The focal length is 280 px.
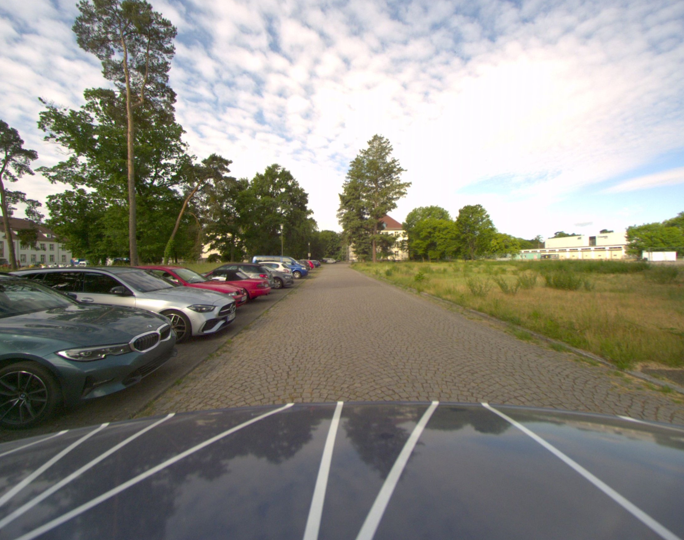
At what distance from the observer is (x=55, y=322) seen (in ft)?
11.6

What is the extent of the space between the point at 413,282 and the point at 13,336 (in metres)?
14.5

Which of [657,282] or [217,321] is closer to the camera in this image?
[217,321]

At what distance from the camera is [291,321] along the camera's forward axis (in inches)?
305

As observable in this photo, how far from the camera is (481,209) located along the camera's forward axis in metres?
53.5

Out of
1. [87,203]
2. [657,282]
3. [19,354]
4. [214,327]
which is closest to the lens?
[19,354]

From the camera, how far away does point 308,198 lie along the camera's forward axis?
75.8 m

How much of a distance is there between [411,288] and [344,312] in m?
6.86

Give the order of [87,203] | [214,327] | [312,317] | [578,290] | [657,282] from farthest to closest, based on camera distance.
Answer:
[87,203] > [657,282] > [578,290] > [312,317] > [214,327]

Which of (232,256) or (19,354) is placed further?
(232,256)

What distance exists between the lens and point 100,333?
11.0ft

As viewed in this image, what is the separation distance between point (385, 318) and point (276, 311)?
3910 mm

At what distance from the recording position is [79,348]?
9.86 ft

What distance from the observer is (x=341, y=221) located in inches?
2745

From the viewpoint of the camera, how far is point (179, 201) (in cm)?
5197

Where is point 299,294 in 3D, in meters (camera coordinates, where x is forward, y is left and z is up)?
(14.13, 2.10, -1.20)

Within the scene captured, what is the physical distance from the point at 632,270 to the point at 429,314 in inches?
637

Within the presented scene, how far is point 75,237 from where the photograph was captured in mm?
57125

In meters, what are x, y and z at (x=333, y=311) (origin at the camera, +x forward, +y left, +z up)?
(8.97, 0.25, -1.30)

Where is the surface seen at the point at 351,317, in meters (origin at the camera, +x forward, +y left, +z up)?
(8.02, -0.28, -1.34)

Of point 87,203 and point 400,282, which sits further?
point 87,203

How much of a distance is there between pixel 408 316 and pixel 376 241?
55.9 m

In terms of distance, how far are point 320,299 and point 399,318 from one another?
4.93 m
